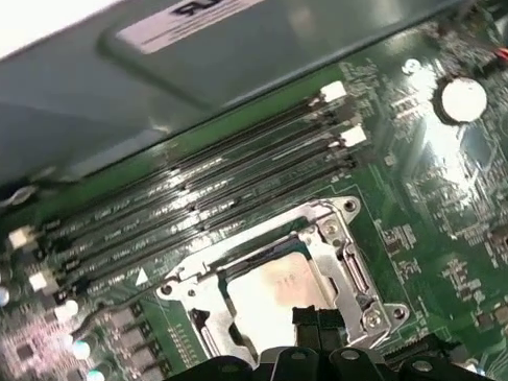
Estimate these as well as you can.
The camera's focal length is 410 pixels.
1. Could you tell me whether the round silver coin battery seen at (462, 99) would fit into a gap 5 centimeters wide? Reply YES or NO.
YES
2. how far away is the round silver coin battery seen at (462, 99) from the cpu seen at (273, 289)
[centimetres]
Around 12.1 centimeters
